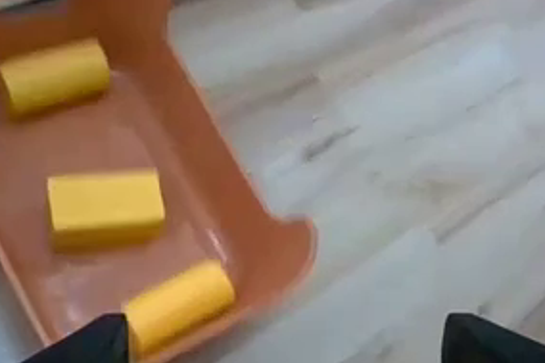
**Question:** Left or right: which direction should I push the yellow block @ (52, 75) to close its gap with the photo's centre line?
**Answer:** right

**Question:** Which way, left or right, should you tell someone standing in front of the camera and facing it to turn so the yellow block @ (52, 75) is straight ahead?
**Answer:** right

